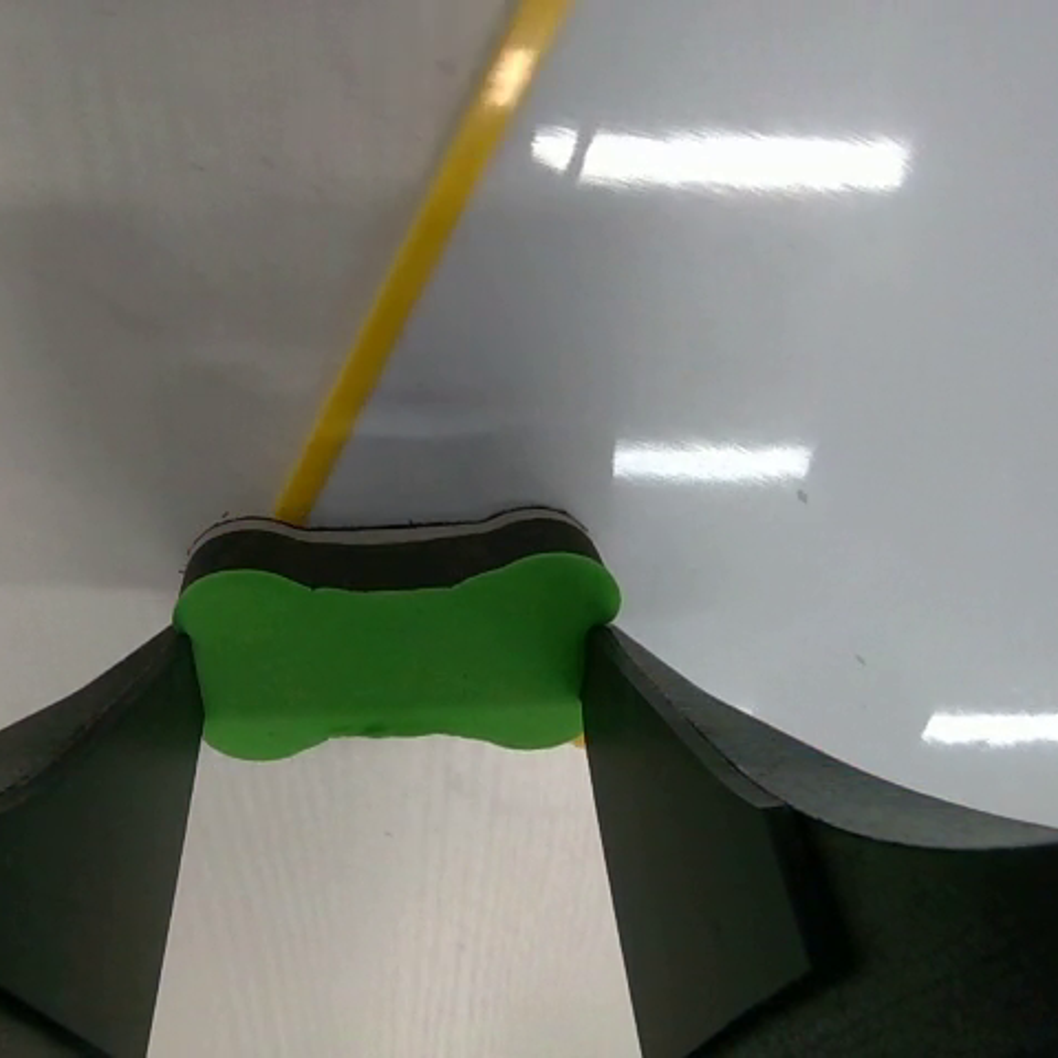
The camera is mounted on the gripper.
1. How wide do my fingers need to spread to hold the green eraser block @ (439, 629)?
Approximately 3.5 cm.
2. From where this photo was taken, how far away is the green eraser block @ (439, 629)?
It's 14.0 cm away.
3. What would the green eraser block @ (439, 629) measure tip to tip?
I'd say 6.5 cm.
